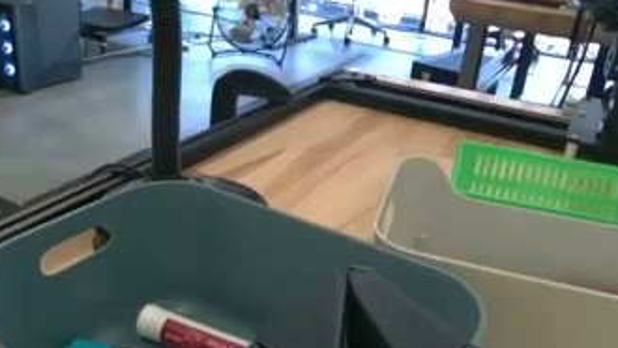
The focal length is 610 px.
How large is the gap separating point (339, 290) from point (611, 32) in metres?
0.73

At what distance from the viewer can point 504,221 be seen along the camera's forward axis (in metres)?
0.42

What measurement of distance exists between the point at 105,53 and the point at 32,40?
85.1cm

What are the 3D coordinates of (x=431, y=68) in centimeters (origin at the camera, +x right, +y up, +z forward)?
(53.8, 46.5, 270.9)

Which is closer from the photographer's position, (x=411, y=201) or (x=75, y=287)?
(x=75, y=287)

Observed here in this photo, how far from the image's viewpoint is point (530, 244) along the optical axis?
1.370 feet

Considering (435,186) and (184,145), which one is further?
(184,145)

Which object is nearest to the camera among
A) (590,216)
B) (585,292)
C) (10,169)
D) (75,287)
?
(585,292)

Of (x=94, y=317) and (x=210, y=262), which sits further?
(x=210, y=262)

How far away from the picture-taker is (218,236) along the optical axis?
0.36 meters

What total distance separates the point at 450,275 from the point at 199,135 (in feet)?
1.22

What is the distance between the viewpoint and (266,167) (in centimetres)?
59.0

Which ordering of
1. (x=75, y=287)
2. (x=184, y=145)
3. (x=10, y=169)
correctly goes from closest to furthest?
(x=75, y=287), (x=184, y=145), (x=10, y=169)

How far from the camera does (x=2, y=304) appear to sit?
27.2 cm

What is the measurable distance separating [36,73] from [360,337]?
12.149 feet

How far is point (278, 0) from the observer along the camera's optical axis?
4.51 m

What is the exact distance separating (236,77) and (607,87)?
431 mm

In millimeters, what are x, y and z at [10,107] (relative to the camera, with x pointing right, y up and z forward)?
(-1582, 351, 3160)

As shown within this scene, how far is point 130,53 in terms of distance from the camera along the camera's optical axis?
14.260 feet

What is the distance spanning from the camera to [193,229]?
1.177 feet

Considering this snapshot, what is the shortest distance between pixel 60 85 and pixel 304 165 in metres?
3.34

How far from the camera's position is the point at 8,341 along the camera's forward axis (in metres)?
0.27

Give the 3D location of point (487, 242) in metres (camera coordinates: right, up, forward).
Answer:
(0.126, -0.049, 0.431)
